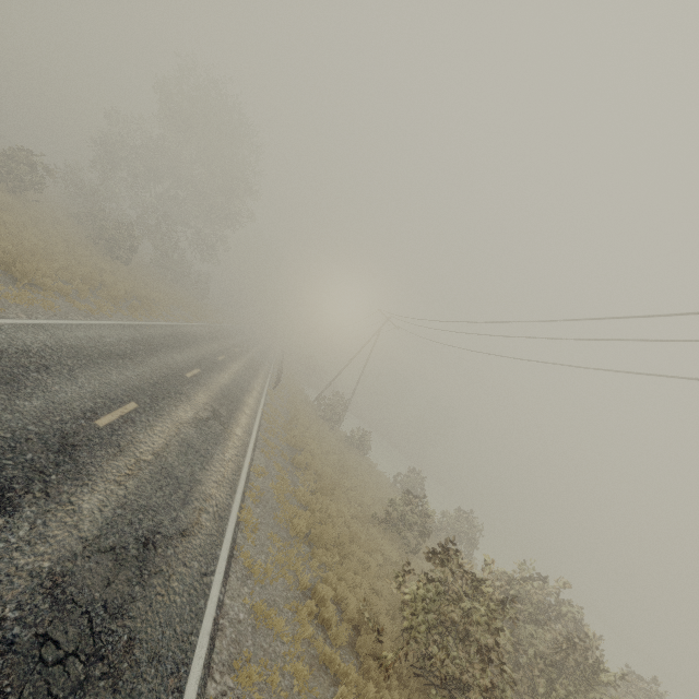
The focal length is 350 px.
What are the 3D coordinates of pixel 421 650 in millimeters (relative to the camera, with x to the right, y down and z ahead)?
(1773, 7459, 8664)

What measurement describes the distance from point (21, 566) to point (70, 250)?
21615 millimetres

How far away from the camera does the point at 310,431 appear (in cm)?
2172

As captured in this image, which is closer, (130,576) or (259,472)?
(130,576)

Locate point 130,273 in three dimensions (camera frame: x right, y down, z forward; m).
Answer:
(-16.13, -5.59, 25.75)

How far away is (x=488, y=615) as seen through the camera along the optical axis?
6.95 meters

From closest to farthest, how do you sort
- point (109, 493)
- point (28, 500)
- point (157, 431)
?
point (28, 500) → point (109, 493) → point (157, 431)

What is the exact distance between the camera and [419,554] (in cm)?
1655

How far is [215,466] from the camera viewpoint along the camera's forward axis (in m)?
9.70

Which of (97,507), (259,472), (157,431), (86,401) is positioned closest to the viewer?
(97,507)

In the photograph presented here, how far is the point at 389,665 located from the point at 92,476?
22.3ft

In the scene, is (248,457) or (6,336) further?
(248,457)

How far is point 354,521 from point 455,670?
7.71 metres

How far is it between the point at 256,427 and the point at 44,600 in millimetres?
11581

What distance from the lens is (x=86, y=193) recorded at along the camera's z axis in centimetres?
3155

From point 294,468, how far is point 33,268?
11.9m

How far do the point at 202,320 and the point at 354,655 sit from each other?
30433 mm

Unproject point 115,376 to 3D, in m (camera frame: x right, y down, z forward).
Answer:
(-6.72, 0.77, 10.02)

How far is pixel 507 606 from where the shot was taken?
8008 millimetres

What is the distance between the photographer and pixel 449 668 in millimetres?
6973

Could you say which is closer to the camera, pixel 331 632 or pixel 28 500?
pixel 28 500

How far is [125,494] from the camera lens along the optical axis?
632 cm
